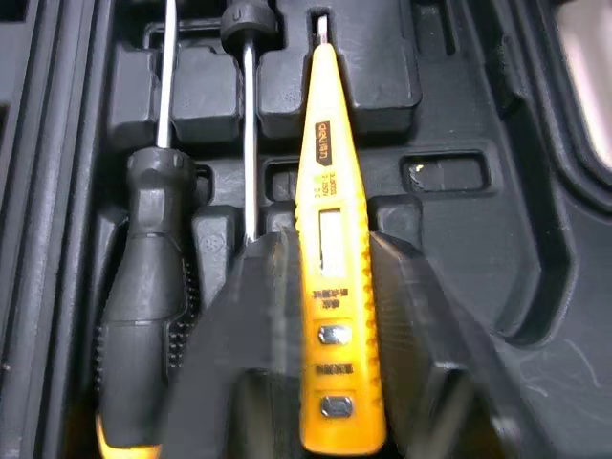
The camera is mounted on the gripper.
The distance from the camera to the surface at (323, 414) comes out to 8 centimeters.
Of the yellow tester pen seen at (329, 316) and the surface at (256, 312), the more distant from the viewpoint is the yellow tester pen seen at (329, 316).
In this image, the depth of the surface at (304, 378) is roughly 9 centimeters.
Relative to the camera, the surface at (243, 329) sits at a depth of 6 centimeters.
